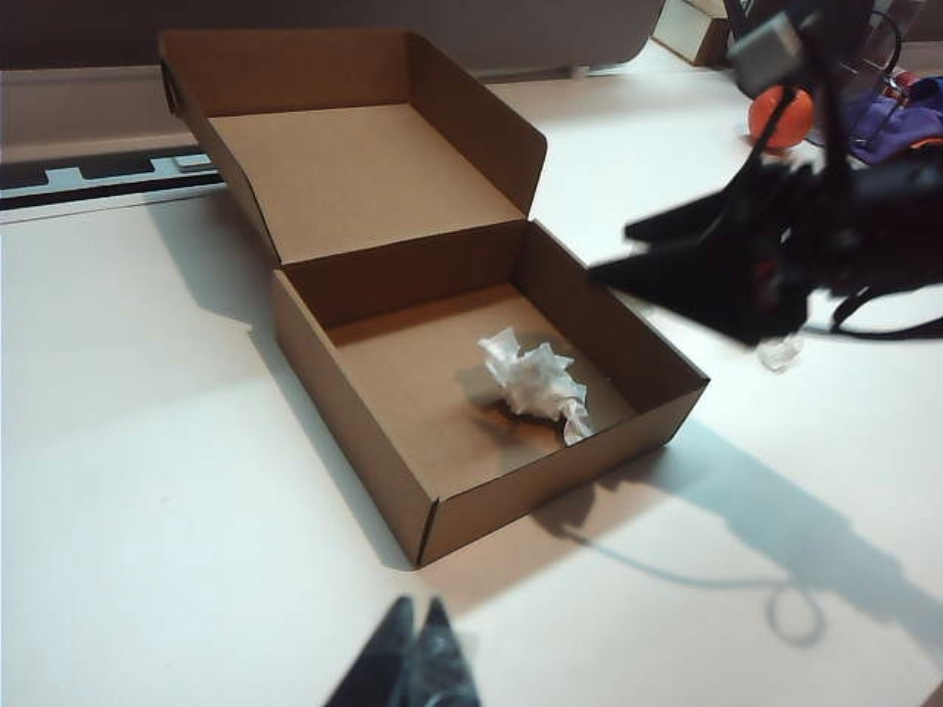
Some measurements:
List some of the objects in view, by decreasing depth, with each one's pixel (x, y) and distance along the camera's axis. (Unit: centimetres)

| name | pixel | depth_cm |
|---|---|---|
| purple fabric bag | [878, 131] | 88.8 |
| open cardboard box | [389, 189] | 49.1 |
| crumpled white tissue | [537, 382] | 41.9 |

